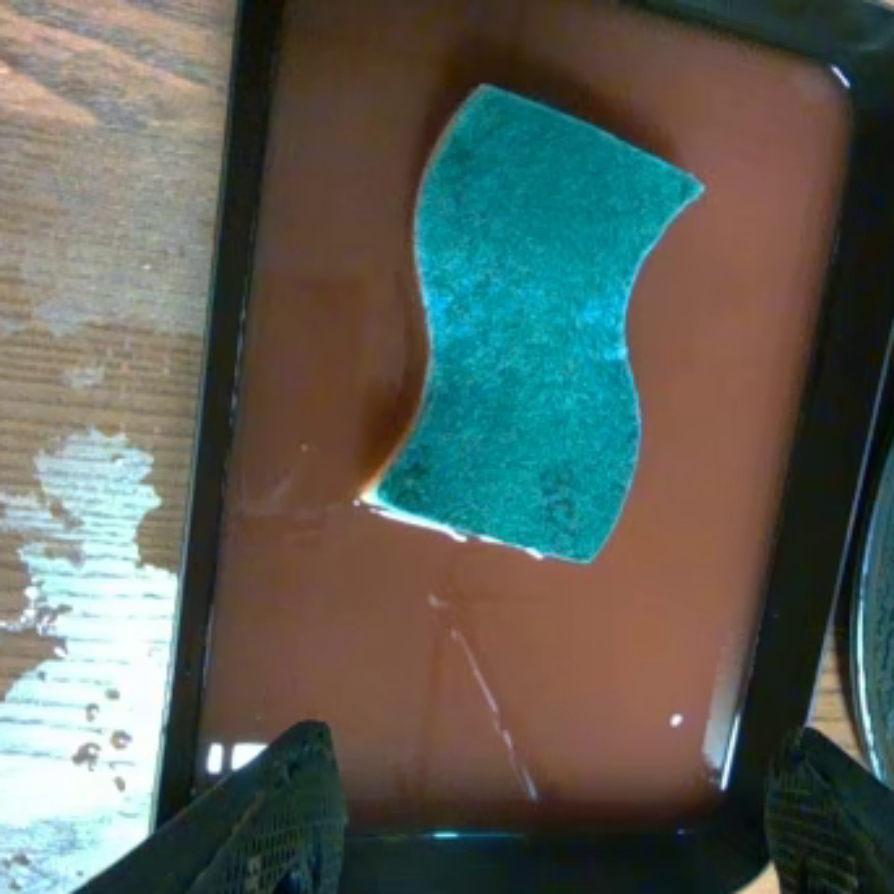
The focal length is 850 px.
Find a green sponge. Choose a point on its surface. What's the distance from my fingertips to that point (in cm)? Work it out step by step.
Where the fingertips would meet: at (548, 769), depth ≈ 9.5 cm
Green sponge: at (546, 204), depth ≈ 22.4 cm
Ahead = object depth − fingertip depth = 22.4 − 9.5 = 12.9 cm
Right of the fingertips ≈ -0.2 cm
Down from the fingertips ≈ -10.4 cm
Distance = √(ahead² + right² + down²) = √(12.9² + (-0.2)² + (-10.4)²) = 16.6 cm
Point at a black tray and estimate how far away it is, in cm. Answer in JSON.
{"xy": [692, 861], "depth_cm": 28.3}
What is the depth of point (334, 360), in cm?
23.9
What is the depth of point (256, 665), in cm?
24.8
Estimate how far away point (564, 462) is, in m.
0.236
